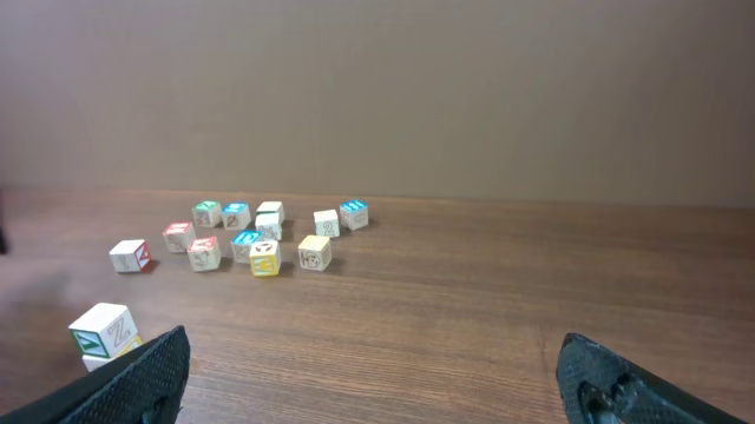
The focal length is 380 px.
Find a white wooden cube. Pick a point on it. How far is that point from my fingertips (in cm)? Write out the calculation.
Where the fingertips would meet: at (373, 351), depth ~ 9.5 cm
White wooden cube: at (130, 254), depth ~ 46.1 cm
Forward = object depth - fingertip depth = 46.1 - 9.5 = 36.6 cm
Right of the fingertips ~ -29.5 cm
Down from the fingertips ~ 1.9 cm
Distance = sqrt(forward**2 + right**2 + down**2) = sqrt(36.6**2 + (-29.5)**2 + 1.9**2) = 47.0 cm
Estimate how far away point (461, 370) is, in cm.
31.3
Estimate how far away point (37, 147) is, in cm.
75.3
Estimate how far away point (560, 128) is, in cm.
54.9
